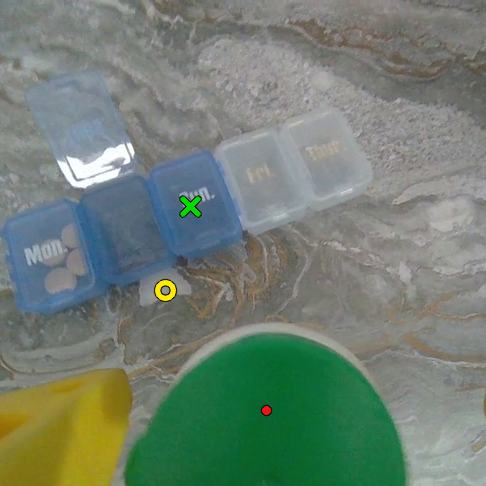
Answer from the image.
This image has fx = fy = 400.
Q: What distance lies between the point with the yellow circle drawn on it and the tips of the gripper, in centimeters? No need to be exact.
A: 10 cm
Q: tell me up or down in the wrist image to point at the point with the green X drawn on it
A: Up
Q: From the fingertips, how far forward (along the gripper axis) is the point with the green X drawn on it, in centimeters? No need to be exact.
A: 8 cm
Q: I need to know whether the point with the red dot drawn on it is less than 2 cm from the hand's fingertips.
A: Nope
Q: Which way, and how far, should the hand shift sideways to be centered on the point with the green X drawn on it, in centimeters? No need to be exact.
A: Left by 5 cm
